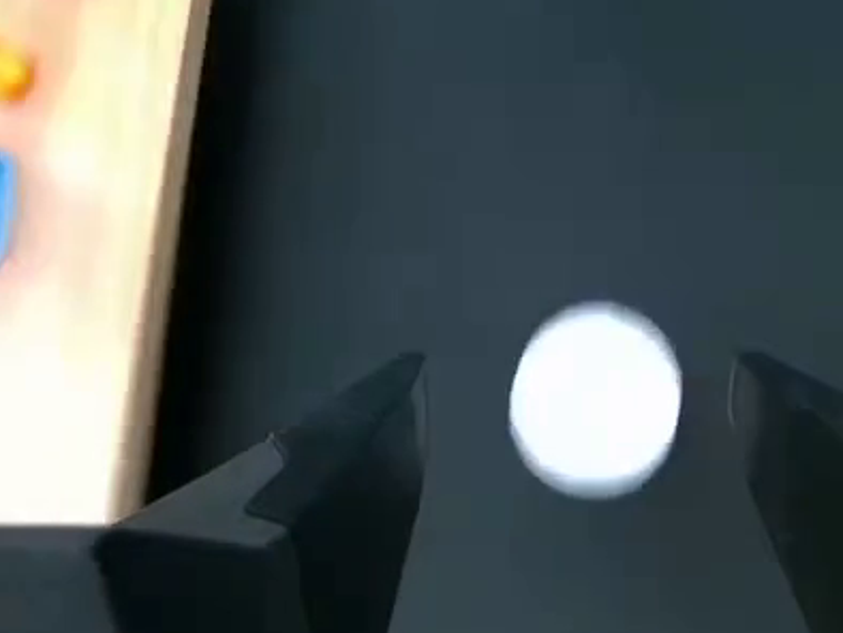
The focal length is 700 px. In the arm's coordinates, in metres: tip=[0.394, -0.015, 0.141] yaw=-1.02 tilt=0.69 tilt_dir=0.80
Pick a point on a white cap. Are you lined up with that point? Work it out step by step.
White cap: at (598, 377)
Where the gripper would land, going straight down: (611, 435)
Offset right in the picture ≈ -0.003 m
Offset up in the picture ≈ 0.016 m
Picture right, in the arm's axes = (cos(yaw), sin(yaw)) = (cos(-1.02), sin(-1.02)) = (0.523, -0.852)
Picture up, in the arm's axes = (-sin(yaw), cos(yaw)) = (0.852, 0.523)
Move = offset right * picture right + offset up * picture up = -0.003 * (0.523, -0.852) + 0.016 * (0.852, 0.523) = (0.012, 0.011) m
Target = tip + move = (0.394, -0.015) + (0.012, 0.011) = (0.406, -0.004) m
Distance to move = sqrt(0.012^2 + 0.011^2) = 0.016 m
Lined up (within 0.02 m)? 0.016 < 0.02, so yes
